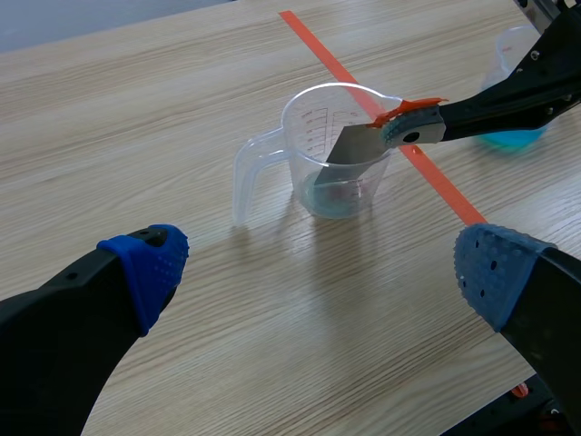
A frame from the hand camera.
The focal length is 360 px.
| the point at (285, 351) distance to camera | 10 in |
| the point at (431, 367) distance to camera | 10 in |
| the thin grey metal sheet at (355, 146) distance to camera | 9 in |
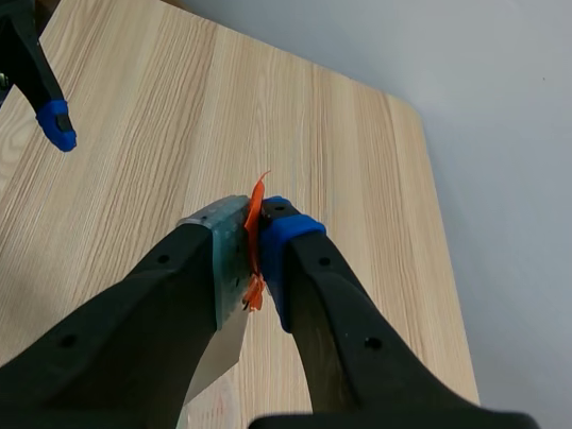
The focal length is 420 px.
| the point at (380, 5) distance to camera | 28 in |
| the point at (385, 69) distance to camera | 30 in |
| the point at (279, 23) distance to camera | 33 in |
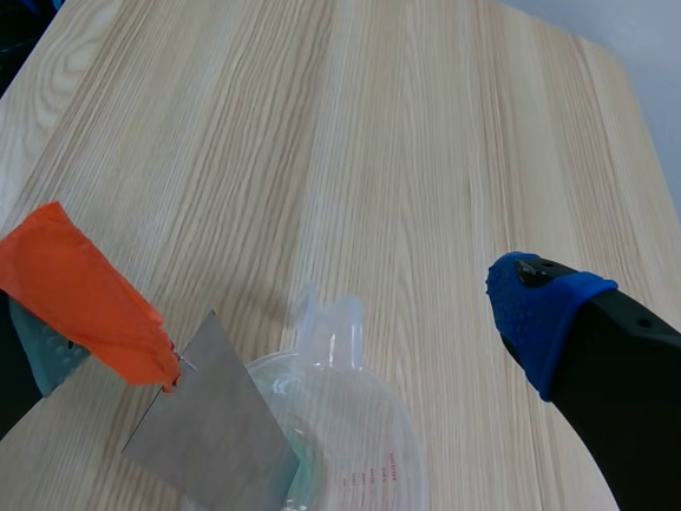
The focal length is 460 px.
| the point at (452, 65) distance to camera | 19 in |
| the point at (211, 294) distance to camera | 11 in |
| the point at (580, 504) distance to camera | 12 in |
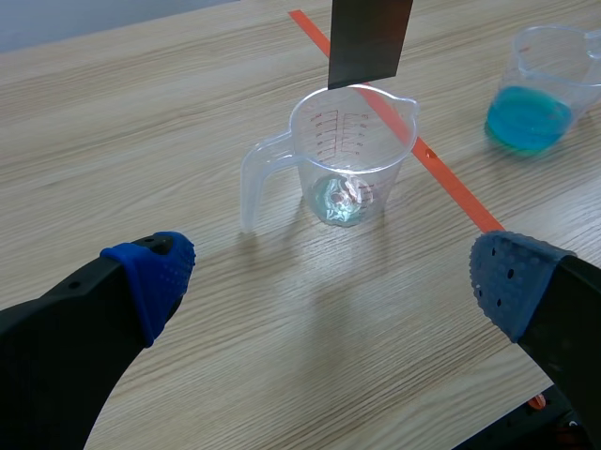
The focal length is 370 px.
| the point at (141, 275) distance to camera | 4 in |
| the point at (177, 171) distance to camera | 14 in |
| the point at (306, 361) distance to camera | 10 in |
